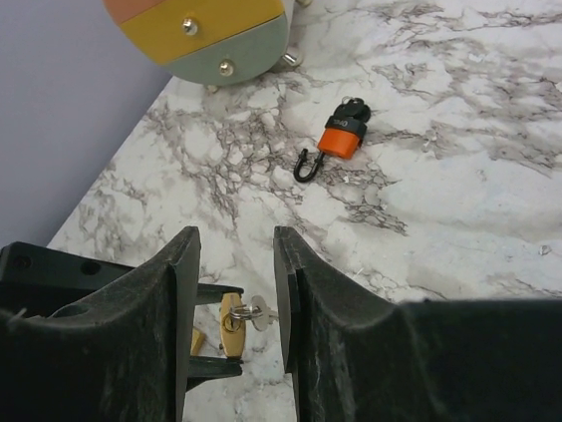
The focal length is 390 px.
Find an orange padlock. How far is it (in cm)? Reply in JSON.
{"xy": [345, 132], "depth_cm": 42.4}
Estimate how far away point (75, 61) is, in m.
0.67
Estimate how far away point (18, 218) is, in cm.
71.5
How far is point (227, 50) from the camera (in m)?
0.52
